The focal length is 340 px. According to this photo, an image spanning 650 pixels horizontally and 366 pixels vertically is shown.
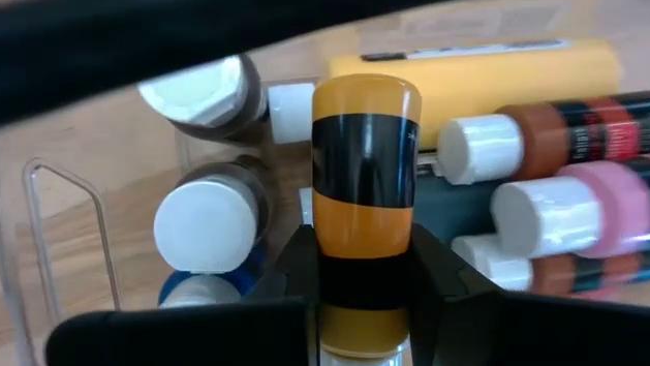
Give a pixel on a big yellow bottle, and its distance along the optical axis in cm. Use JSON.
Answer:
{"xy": [478, 68], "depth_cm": 14.1}

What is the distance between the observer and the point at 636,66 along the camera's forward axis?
209 mm

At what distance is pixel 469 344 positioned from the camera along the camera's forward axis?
0.060 m

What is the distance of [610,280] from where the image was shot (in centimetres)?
13.0

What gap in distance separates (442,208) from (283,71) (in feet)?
0.370

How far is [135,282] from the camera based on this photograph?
0.189 meters

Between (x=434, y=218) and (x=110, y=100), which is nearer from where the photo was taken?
(x=434, y=218)

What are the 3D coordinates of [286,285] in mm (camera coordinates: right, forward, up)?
(-8, 67, -21)

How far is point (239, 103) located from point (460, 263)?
0.070m

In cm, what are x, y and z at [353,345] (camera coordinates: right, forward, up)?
(0.7, 8.4, -4.1)

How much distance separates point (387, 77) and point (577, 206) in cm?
8.2

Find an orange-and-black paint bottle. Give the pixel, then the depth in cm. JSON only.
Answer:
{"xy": [366, 161], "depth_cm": 8.3}

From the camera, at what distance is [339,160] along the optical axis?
0.278ft

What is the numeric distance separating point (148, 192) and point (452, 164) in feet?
0.521

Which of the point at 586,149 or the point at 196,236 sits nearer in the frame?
the point at 196,236

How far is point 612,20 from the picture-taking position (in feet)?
0.671

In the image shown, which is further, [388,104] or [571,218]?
[571,218]

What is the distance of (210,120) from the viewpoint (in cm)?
9.1

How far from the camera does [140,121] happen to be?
0.599ft
